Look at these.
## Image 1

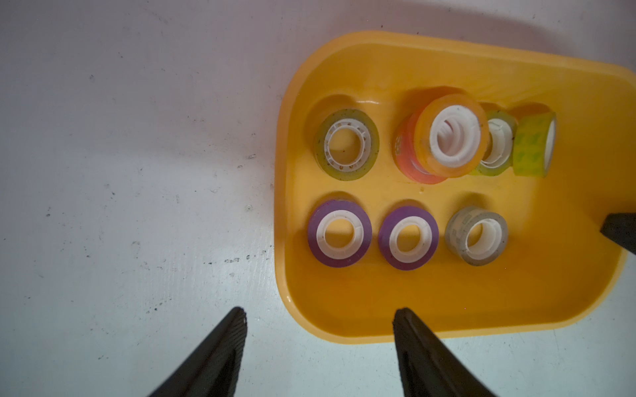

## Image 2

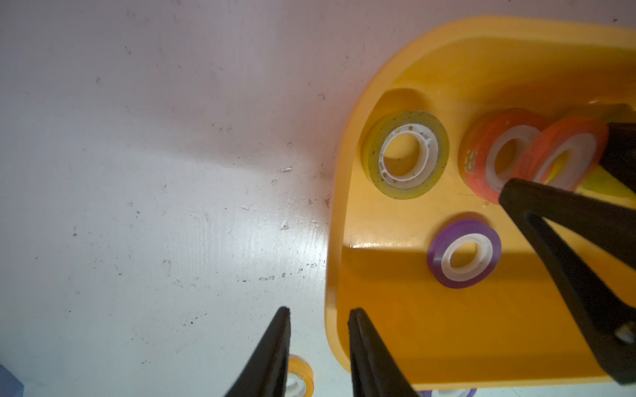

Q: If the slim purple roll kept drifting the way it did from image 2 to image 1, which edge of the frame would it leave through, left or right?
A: Left.
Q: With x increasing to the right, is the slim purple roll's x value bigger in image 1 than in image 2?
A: No.
